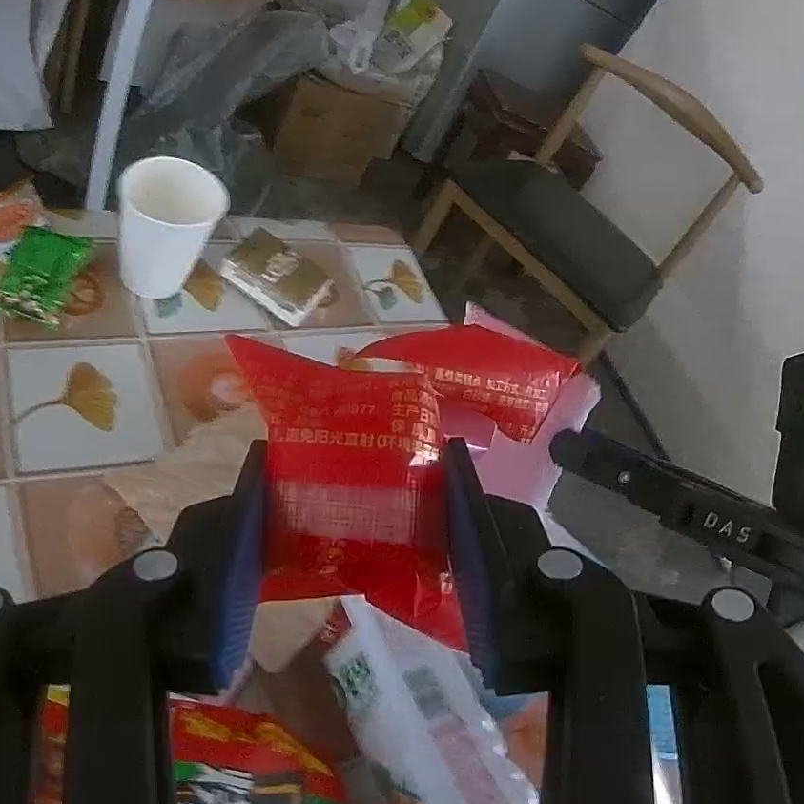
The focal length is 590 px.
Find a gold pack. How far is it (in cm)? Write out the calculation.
Pixel: (277, 273)
Opposite edges: (235, 247), (319, 308)
Size in pixels = √((319 − 235)² + (308 − 247)²) = 104 px
Actual size ≈ 8.0 cm
Distance = focal length × actual size ÷ size in pixels = 590 × 8.0 ÷ 104 = 45.4 cm
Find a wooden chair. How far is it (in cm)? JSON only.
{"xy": [586, 221], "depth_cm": 105.8}
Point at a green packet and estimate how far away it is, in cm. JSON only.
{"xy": [36, 273], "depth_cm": 33.7}
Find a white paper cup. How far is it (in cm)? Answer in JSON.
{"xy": [165, 226], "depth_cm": 35.0}
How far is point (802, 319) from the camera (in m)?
1.04
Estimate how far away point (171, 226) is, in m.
0.35
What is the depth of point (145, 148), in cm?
115.5
